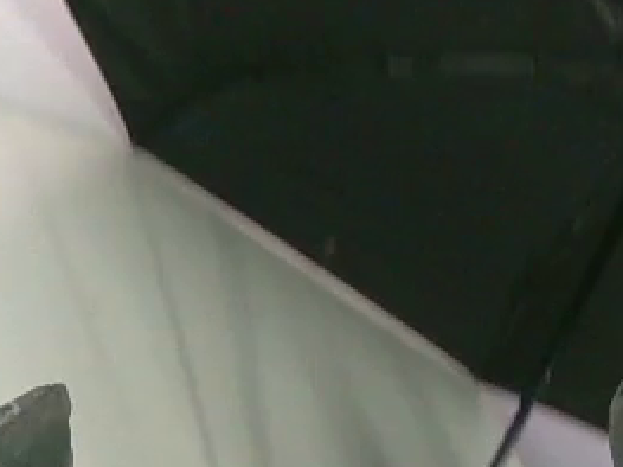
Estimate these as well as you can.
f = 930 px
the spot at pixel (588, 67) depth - 0.61 meters
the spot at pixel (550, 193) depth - 0.69 meters
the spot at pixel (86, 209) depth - 0.72 meters
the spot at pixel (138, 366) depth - 0.63 meters
